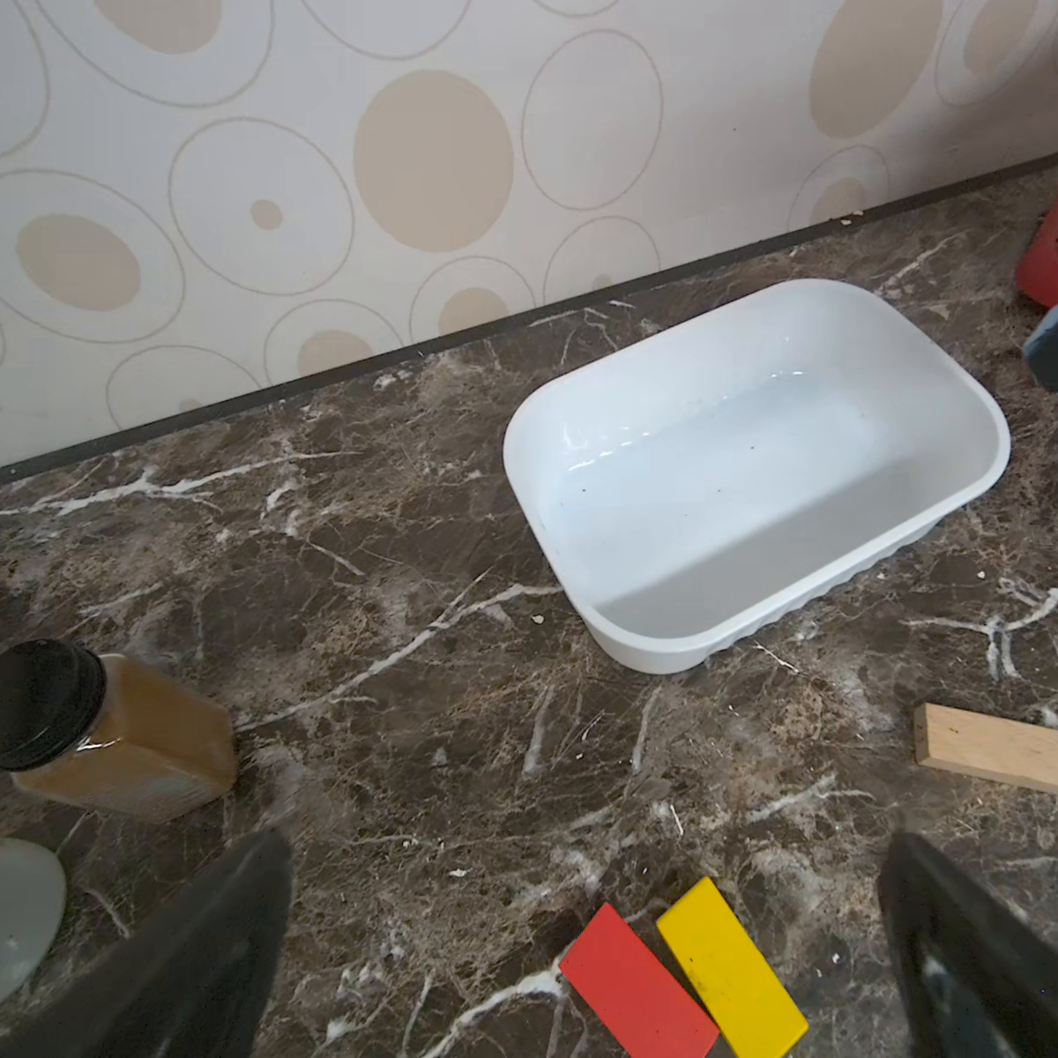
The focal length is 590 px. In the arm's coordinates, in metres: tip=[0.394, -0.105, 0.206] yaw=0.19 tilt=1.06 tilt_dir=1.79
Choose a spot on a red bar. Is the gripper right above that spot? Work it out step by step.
Red bar: pixel (653, 1019)
Where the gripper would land: (612, 914)
Error right in the image: about 0.015 m
Error up in the image: about -0.032 m
Image right, in the arm's axes = (cos(yaw), sin(yaw)) = (cos(0.19), sin(0.19)) = (0.982, 0.189)
Image up, in the arm's axes = (-sin(yaw), cos(yaw)) = (-0.189, 0.982)
Move = error right * image right + error up * image up = 0.015 * (0.982, 0.189) + (-0.032) * (-0.189, 0.982) = (0.021, -0.029) m
Goal = tip + move = (0.394, -0.105) + (0.021, -0.029) = (0.415, -0.134) m
Distance to move = sqrt(0.021^2 + (-0.029)^2) = 0.036 m
Lined up (within 0.02 m)? 0.036 >= 0.02, so no
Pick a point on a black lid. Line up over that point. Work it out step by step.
Black lid: pixel (30, 707)
Where the gripper would land: (612, 914)
Error right in the image: about -0.202 m
Error up in the image: about 0.055 m
Image right, in the arm's axes = (cos(yaw), sin(yaw)) = (cos(0.19), sin(0.19)) = (0.982, 0.189)
Image up, in the arm's axes = (-sin(yaw), cos(yaw)) = (-0.189, 0.982)
Move = error right * image right + error up * image up = -0.202 * (0.982, 0.189) + 0.055 * (-0.189, 0.982) = (-0.209, 0.016) m
Goal = tip + move = (0.394, -0.105) + (-0.209, 0.016) = (0.185, -0.089) m
Distance to move = sqrt((-0.209)^2 + 0.016^2) = 0.210 m
Already lined up (within 0.02 m)? 0.210 >= 0.02, so no
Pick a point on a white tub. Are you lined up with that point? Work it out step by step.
White tub: pixel (735, 460)
Where the gripper would land: (612, 914)
Error right in the image: about 0.083 m
Error up in the image: about 0.227 m
Image right, in the arm's axes = (cos(yaw), sin(yaw)) = (cos(0.19), sin(0.19)) = (0.982, 0.189)
Image up, in the arm's axes = (-sin(yaw), cos(yaw)) = (-0.189, 0.982)
Move = error right * image right + error up * image up = 0.083 * (0.982, 0.189) + 0.227 * (-0.189, 0.982) = (0.039, 0.239) m
Goal = tip + move = (0.394, -0.105) + (0.039, 0.239) = (0.433, 0.134) m
Distance to move = sqrt(0.039^2 + 0.239^2) = 0.242 m
Lined up (within 0.02 m)? 0.242 >= 0.02, so no
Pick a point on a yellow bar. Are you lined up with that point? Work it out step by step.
Yellow bar: pixel (735, 982)
Where the gripper would land: (612, 914)
Error right in the image: about 0.049 m
Error up in the image: about -0.022 m
Image right, in the arm's axes = (cos(yaw), sin(yaw)) = (cos(0.19), sin(0.19)) = (0.982, 0.189)
Image up, in the arm's axes = (-sin(yaw), cos(yaw)) = (-0.189, 0.982)
Move = error right * image right + error up * image up = 0.049 * (0.982, 0.189) + (-0.022) * (-0.189, 0.982) = (0.052, -0.012) m
Goal = tip + move = (0.394, -0.105) + (0.052, -0.012) = (0.446, -0.117) m
Distance to move = sqrt(0.052^2 + (-0.012)^2) = 0.053 m
Lined up (within 0.02 m)? 0.053 >= 0.02, so no
